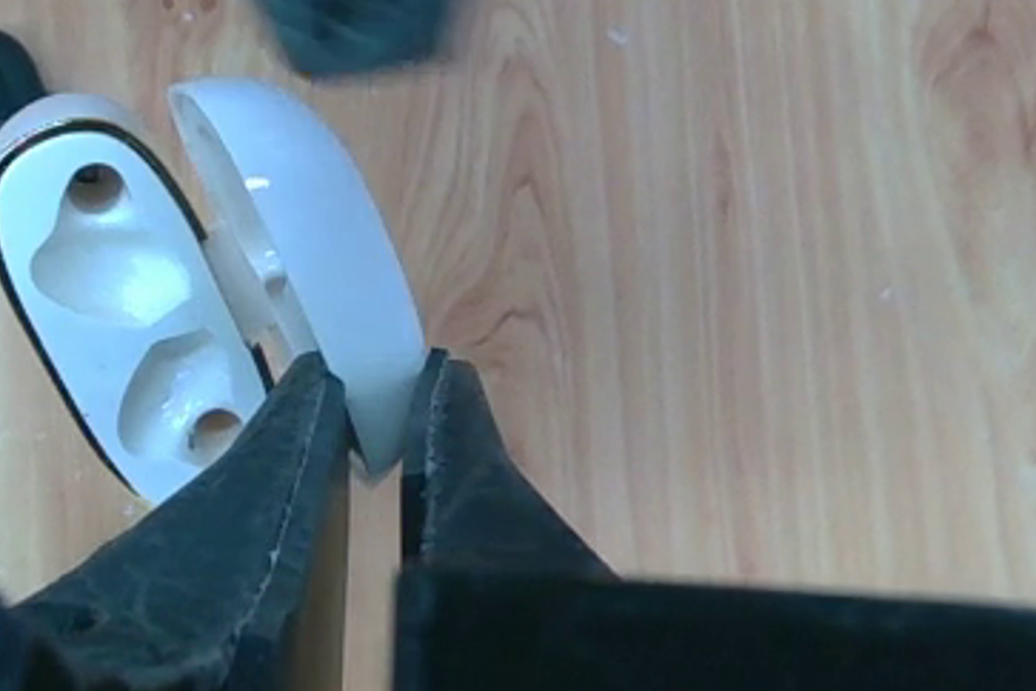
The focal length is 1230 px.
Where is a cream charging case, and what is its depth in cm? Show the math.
Position in the image: (152, 298)
Opposite edges: (14, 310), (393, 260)
Size in pixels = √((393 - 14)² + (310 - 260)²) = 382 px
Actual size ≈ 4.3 cm
Depth = focal length · actual size / size in pixels = 1230 · 4.3 / 382 = 13.8 cm
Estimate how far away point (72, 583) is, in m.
0.08
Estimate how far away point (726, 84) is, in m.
0.40
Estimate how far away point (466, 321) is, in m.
0.37
